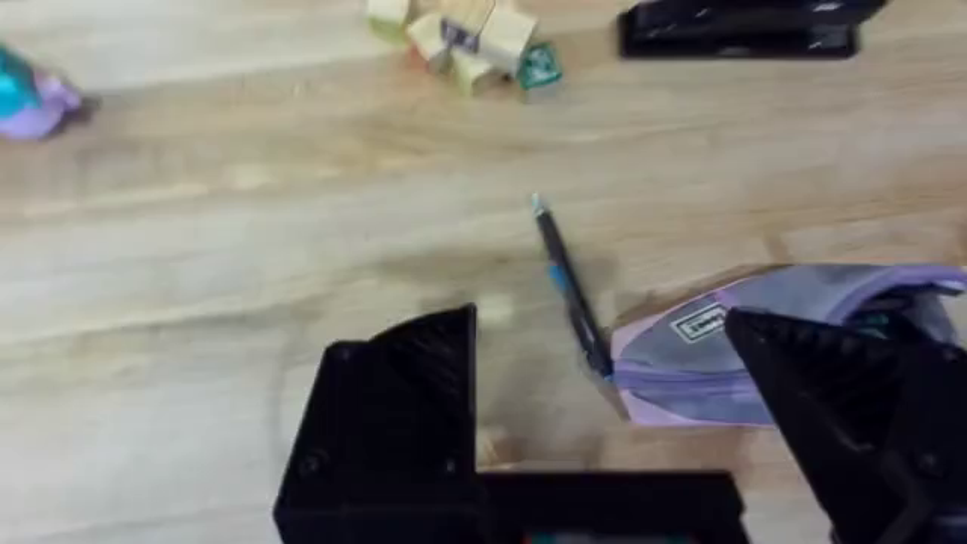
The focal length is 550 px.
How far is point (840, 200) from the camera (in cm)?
42.0
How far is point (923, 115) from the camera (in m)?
0.429
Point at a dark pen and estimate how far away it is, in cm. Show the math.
Pixel: (567, 287)
Endpoints: (531, 200), (609, 380)
Apparent span = √((609 - 531)² + (380 - 200)²) = 196 px
Actual span ≈ 14.4 cm
Distance = focal length × actual span / apparent span = 550 × 14.4 / 196 = 40.4 cm
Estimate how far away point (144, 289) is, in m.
0.402
